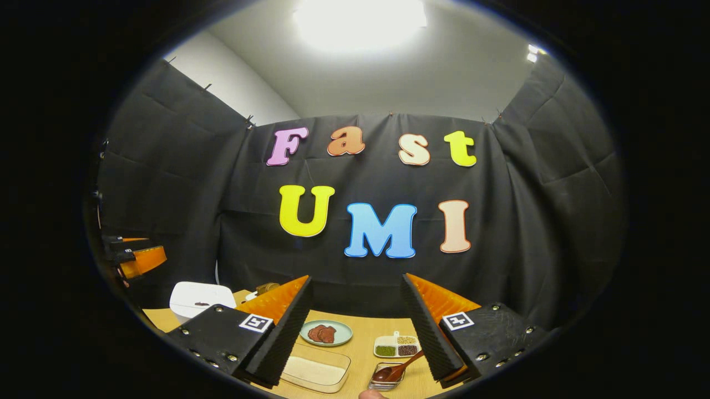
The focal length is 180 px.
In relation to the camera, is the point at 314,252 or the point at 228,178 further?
the point at 228,178

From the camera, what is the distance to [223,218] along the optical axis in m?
0.95

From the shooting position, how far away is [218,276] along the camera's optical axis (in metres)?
0.84

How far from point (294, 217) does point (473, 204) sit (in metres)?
1.00

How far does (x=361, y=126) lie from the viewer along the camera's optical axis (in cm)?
110.7

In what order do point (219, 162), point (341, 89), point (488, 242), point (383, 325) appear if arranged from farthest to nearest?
point (341, 89) > point (219, 162) > point (488, 242) > point (383, 325)

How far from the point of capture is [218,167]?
1.00 meters

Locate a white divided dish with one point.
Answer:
(396, 346)

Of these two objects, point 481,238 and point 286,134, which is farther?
point 286,134

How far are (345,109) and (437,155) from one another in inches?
69.83

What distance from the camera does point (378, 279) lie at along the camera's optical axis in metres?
0.81

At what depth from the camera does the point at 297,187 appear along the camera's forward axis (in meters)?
0.99

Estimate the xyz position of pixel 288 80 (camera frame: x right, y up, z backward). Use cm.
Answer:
(-87.7, 179.9, -166.8)

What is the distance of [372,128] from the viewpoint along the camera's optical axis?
1.09 metres

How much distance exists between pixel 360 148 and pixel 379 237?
600mm

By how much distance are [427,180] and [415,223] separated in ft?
0.91

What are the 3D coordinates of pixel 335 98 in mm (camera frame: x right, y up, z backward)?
(-278, 1555, -1974)

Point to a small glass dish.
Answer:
[380, 384]

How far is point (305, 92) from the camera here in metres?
1.89
